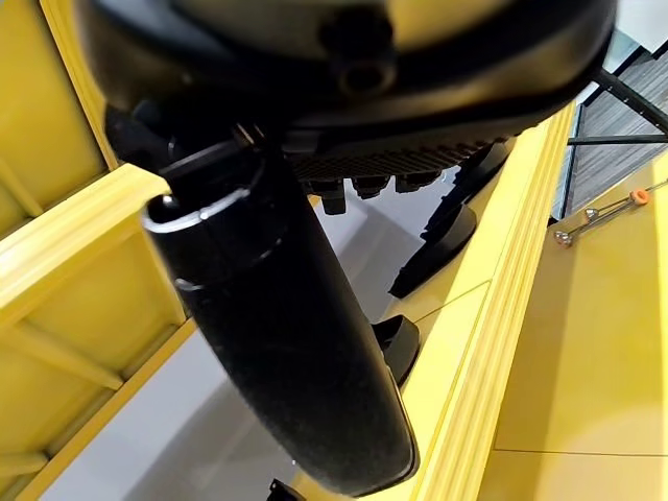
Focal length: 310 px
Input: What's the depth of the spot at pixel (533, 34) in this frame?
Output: 4.6 centimetres.
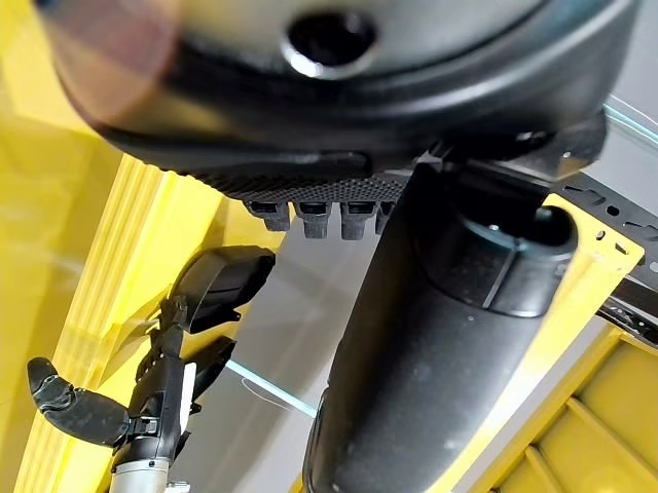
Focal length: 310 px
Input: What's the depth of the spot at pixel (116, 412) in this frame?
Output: 31.1 centimetres.
